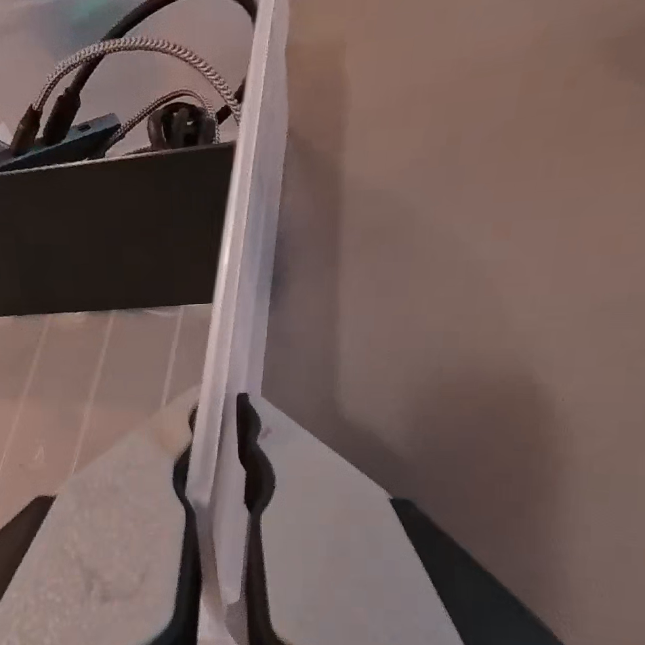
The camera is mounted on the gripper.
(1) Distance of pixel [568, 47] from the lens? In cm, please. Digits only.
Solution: 35.3
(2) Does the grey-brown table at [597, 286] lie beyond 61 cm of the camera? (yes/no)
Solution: No
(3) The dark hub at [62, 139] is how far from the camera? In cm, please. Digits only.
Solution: 23.2
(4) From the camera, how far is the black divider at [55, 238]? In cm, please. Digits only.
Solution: 21.7
